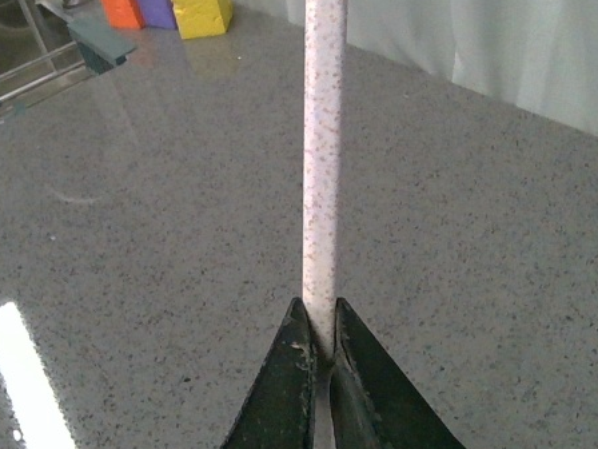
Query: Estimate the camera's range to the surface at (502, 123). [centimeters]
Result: 46.2 centimeters.
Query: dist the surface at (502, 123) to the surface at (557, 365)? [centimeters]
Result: 23.3 centimeters.
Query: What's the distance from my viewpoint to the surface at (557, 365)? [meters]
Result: 0.297 meters.
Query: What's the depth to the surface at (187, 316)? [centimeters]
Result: 35.8 centimeters.
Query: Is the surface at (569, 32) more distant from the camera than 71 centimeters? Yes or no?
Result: No.
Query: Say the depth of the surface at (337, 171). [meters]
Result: 0.085 meters.
